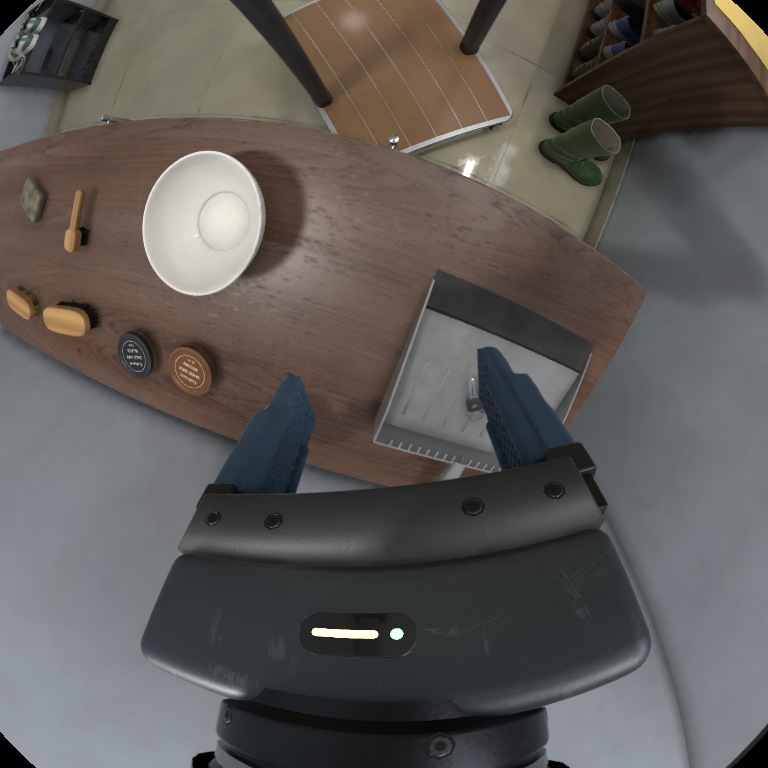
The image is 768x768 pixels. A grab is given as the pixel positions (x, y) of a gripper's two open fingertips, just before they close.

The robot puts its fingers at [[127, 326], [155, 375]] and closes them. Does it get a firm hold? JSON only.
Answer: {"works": true}

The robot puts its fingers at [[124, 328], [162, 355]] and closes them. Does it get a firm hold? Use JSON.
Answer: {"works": true}

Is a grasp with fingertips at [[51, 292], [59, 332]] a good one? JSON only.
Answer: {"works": false, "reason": "off_balance"}

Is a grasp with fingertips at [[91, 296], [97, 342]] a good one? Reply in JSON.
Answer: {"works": false, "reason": "off_balance"}

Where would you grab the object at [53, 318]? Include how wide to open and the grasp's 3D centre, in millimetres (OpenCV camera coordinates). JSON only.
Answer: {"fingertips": [[70, 290], [79, 338]], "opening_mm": 89, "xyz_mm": [-532, -119, 338]}

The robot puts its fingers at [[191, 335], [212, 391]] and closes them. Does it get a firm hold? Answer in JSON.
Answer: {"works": true}

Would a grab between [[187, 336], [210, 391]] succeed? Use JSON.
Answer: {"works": true}

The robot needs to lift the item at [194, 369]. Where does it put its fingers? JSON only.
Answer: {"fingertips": [[177, 341], [215, 389]]}

